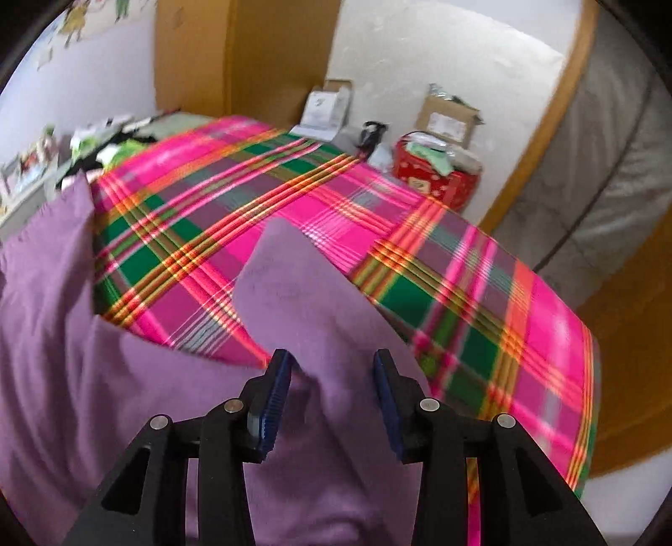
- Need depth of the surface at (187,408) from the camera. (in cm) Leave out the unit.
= 12.2
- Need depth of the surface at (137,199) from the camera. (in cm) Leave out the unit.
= 22.4
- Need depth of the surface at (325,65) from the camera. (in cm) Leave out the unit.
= 88.1
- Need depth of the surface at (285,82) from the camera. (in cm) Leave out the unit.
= 81.1
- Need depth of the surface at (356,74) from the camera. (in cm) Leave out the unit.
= 86.5
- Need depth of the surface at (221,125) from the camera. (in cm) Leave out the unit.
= 36.2
